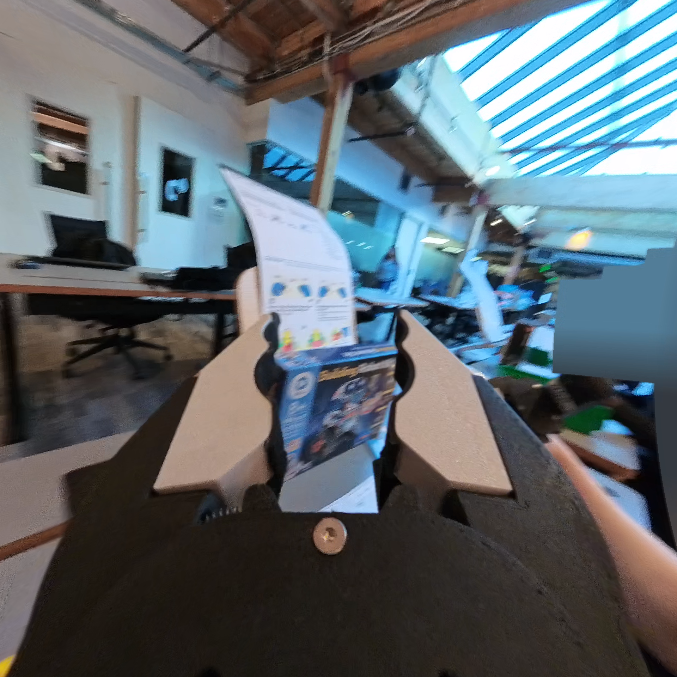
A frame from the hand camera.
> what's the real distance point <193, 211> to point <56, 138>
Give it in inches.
About 56.6 in.
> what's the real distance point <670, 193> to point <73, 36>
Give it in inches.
About 324.8 in.
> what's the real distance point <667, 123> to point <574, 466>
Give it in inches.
About 294.6 in.
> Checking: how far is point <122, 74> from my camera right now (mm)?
About 3159 mm.
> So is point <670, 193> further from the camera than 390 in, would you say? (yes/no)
No.
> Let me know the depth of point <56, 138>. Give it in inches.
About 117.7 in.
